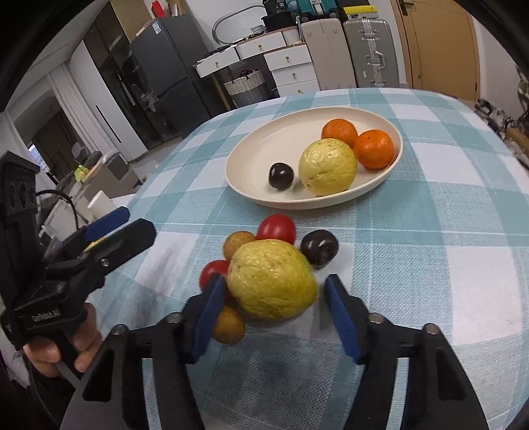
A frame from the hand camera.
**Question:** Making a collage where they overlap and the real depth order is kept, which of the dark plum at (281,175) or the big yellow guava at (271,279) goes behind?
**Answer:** the dark plum

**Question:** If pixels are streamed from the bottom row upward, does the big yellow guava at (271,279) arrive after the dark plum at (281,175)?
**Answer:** no

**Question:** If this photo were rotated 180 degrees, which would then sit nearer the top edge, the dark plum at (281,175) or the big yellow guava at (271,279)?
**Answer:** the big yellow guava

